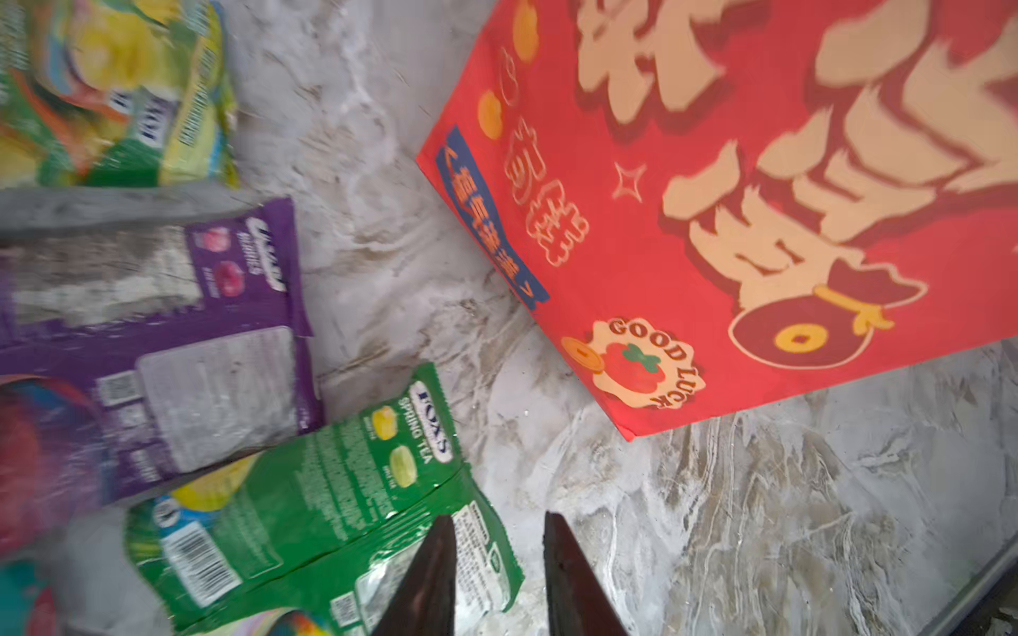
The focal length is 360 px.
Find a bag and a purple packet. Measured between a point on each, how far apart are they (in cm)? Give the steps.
Bag: pixel (729, 179), depth ~ 11.7 cm
Purple packet: pixel (157, 378), depth ~ 15.9 cm
Gap across the image ~ 23.8 cm
Depth gap = 15.9 - 11.7 = 4.2 cm
Total distance = sqrt(gap across the image**2 + depth gap**2) = sqrt(23.8**2 + 4.2**2) = 24.2 cm
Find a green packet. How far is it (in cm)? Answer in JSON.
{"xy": [281, 533], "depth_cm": 15.7}
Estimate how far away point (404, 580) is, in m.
0.07
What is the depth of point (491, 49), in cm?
15.2
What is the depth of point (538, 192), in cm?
16.1
